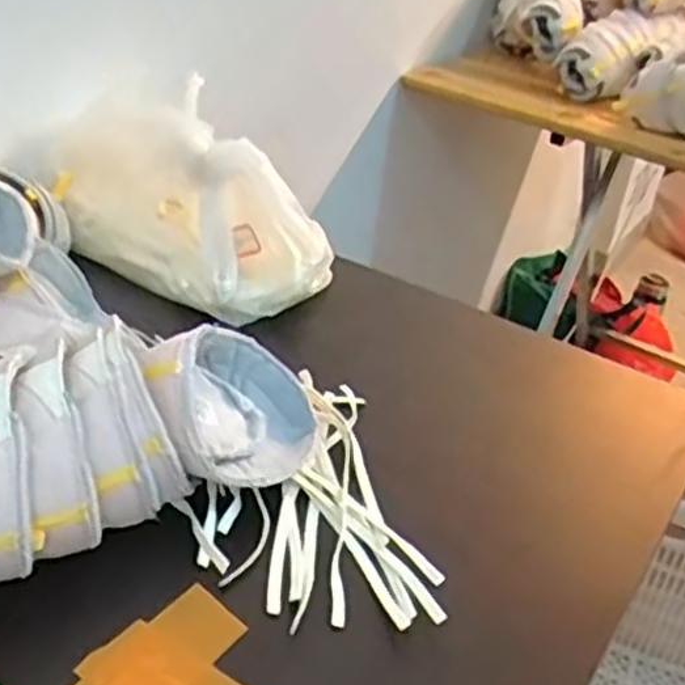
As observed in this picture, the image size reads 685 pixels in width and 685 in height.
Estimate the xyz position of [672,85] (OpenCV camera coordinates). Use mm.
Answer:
(427, -332, 1120)

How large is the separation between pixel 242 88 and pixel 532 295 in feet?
3.529

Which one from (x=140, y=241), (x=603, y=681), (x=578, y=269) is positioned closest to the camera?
(x=140, y=241)

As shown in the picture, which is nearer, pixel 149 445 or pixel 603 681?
pixel 149 445

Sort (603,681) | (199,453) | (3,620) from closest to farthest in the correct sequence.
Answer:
1. (199,453)
2. (3,620)
3. (603,681)

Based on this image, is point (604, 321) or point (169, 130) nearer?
point (169, 130)

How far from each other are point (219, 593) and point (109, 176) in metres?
0.461

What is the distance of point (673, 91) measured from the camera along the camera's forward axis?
114.0 centimetres

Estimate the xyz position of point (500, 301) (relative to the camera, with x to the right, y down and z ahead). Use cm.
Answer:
(39.4, -10.1, 215.3)

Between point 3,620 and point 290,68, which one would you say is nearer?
point 3,620

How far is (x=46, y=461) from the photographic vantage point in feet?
1.405

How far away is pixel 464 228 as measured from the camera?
5.056ft

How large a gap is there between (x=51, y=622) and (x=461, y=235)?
3.572 ft

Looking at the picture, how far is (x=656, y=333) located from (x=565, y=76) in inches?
35.81

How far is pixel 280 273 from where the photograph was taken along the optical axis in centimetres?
71.2

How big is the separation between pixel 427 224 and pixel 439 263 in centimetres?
10.2

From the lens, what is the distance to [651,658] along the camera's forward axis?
4.493 ft

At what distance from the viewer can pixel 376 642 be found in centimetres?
44.3

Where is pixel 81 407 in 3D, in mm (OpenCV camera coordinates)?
(-133, 33, 446)

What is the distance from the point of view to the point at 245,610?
1.501ft

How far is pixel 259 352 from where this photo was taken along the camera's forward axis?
58.4 centimetres

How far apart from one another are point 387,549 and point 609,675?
101.9 centimetres

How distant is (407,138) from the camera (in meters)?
1.388
